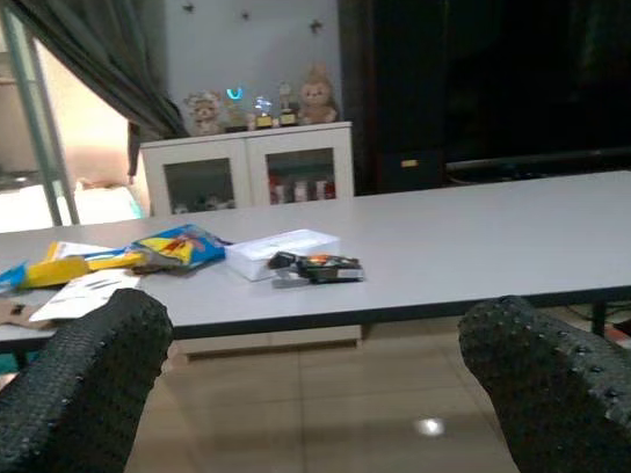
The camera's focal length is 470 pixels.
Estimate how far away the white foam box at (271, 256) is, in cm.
66.0
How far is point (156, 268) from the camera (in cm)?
68.8
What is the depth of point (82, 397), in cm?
6.5
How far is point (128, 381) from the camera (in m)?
0.08
